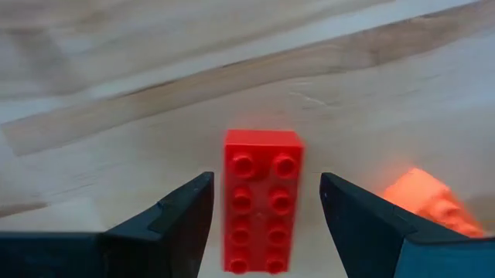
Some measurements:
Find the gripper displacement, left-right and up-down in the camera view, that aligns it with the red block at column 264, row 151.
Answer: left by 0.5 centimetres, up by 2.0 centimetres
To aim at the orange block at column 418, row 192, where should the TCP go, across and up or down?
Answer: right by 6.7 centimetres, down by 0.5 centimetres
